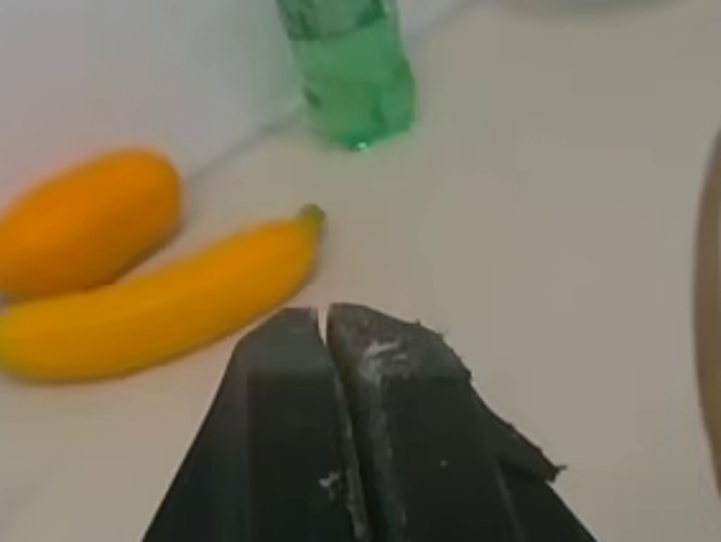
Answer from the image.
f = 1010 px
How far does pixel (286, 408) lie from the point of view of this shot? 74 millimeters
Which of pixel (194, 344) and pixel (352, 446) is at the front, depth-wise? pixel (352, 446)
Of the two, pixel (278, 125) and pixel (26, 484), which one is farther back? pixel (278, 125)
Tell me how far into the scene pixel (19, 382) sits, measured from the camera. 451 millimeters
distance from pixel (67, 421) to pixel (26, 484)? 38 millimeters
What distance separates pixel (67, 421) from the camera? 421 millimeters
